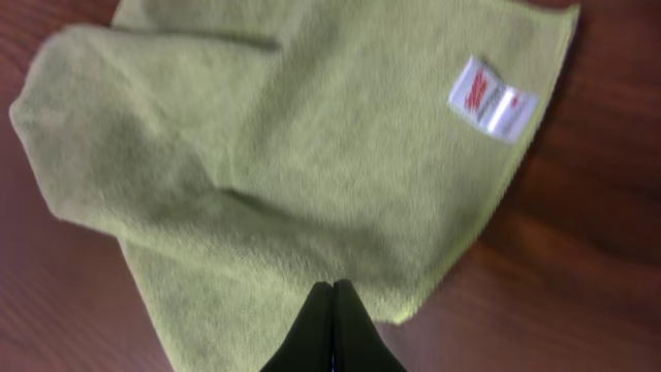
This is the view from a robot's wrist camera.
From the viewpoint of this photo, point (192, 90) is 0.201 metres away.
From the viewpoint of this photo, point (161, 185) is 0.195 metres away.
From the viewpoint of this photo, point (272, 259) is 0.160 metres away.
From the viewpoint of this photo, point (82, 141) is 0.217 metres away.
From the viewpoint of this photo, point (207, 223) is 0.175 metres away.
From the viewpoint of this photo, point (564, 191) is 0.139 metres away.
